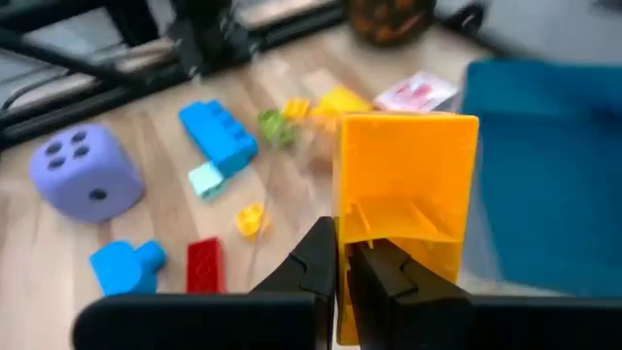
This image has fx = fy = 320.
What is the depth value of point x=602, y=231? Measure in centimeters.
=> around 30.2 centimeters
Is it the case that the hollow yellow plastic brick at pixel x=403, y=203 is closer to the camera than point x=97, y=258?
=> yes
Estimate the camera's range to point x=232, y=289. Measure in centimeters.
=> around 30.5 centimeters
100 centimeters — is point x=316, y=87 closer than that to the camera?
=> yes
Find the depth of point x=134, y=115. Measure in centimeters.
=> around 50.1 centimeters
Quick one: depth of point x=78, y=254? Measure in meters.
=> around 0.349 meters
